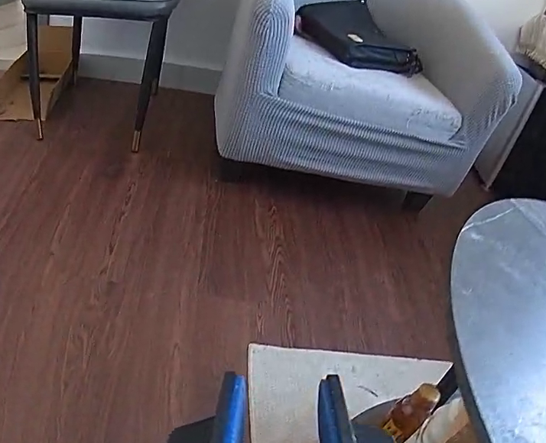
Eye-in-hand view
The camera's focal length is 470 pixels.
From the viewpoint of this photo, the spot at pixel (64,195) is 1.064m away.
A straight line from the spot at pixel (199,389) to the spot at pixel (502,425) would be 0.621m long.
The spot at pixel (502,425) has a depth from the camera of 0.218m.
Between the spot at pixel (404,165) and the spot at pixel (508,303), the nearer to the camera turns out to be the spot at pixel (508,303).
The range from the camera to the spot at pixel (199,389) is 0.758m.
